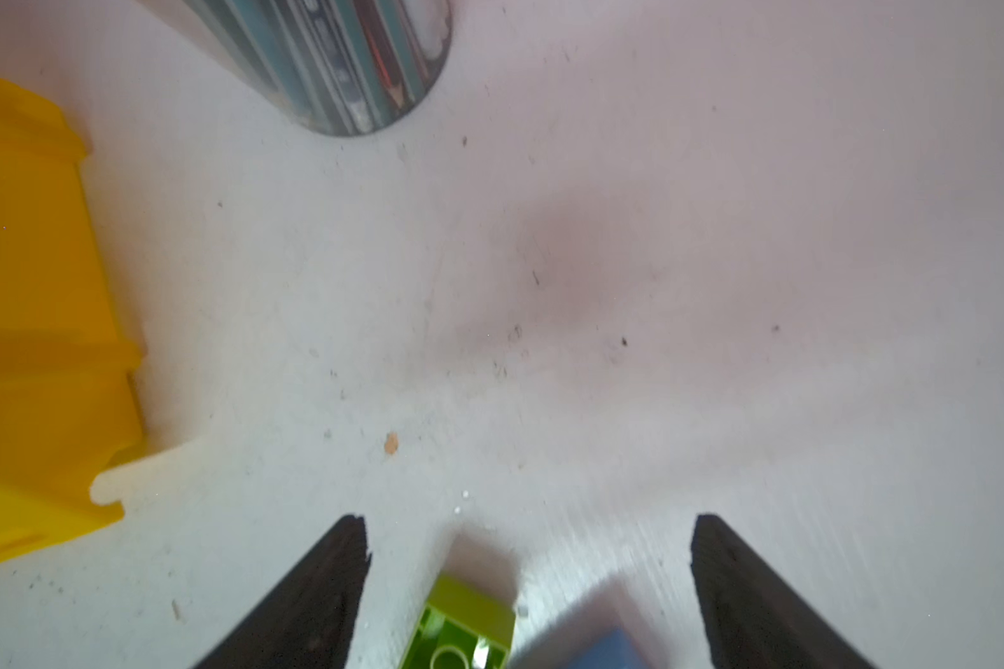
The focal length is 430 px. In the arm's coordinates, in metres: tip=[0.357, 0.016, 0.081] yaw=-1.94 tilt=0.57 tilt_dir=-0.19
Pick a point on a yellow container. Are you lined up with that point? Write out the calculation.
Yellow container: at (36, 358)
Going straight down, the gripper lands at: (543, 453)
Offset right in the picture ≈ -0.163 m
Offset up in the picture ≈ 0.037 m
Picture right, in the arm's axes = (cos(yaw), sin(yaw)) = (cos(-1.94), sin(-1.94)) = (-0.361, -0.933)
Picture up, in the arm's axes = (-sin(yaw), cos(yaw)) = (0.933, -0.361)
Move = offset right · picture right + offset up · picture up = -0.163 · (-0.361, -0.933) + 0.037 · (0.933, -0.361) = (0.093, 0.139) m
Target = tip + move = (0.357, 0.016) + (0.093, 0.139) = (0.450, 0.155) m
Length of the move = √(0.093² + 0.139²) = 0.167 m
Lined up (within 0.02 m)? 0.167 ≥ 0.02, so no
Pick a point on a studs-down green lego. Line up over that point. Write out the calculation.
Studs-down green lego: at (460, 642)
Going straight down, the gripper lands at: (543, 453)
Offset right in the picture ≈ -0.027 m
Offset up in the picture ≈ -0.052 m
Picture right, in the arm's axes = (cos(yaw), sin(yaw)) = (cos(-1.94), sin(-1.94)) = (-0.361, -0.933)
Picture up, in the arm's axes = (-sin(yaw), cos(yaw)) = (0.933, -0.361)
Move = offset right · picture right + offset up · picture up = -0.027 · (-0.361, -0.933) + (-0.052) · (0.933, -0.361) = (-0.039, 0.044) m
Target = tip + move = (0.357, 0.016) + (-0.039, 0.044) = (0.318, 0.060) m
Length of the move = √((-0.039)² + 0.044²) = 0.059 m
Lined up before moving (within 0.02 m)? 0.059 ≥ 0.02, so no
